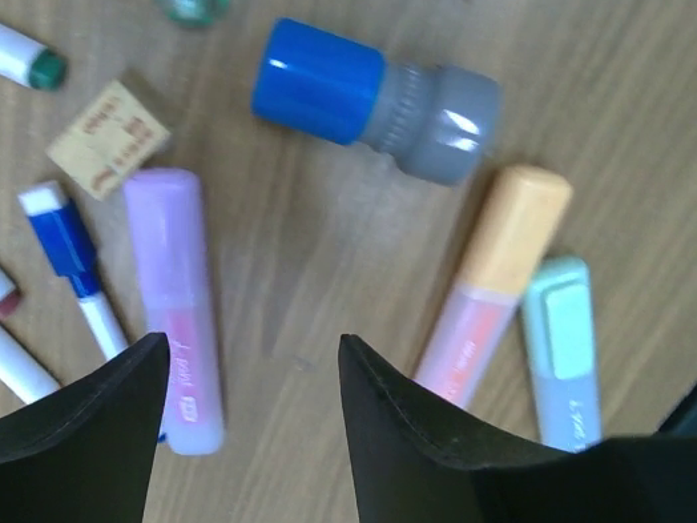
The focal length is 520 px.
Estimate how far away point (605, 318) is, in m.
0.203
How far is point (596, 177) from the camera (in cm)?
17.7
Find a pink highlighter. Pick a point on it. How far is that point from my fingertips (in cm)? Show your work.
Where the fingertips would meet: pixel (252, 345), depth ≈ 14.9 cm
Pink highlighter: pixel (172, 302), depth ≈ 17.5 cm
Forward = object depth − fingertip depth = 17.5 − 14.9 = 2.6 cm
Right of the fingertips ≈ -2.8 cm
Down from the fingertips ≈ -1.1 cm
Straight-line distance = √(forward² + right² + down²) = √(2.6² + (-2.8)² + (-1.1)²) = 4.0 cm
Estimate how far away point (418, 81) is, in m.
0.138
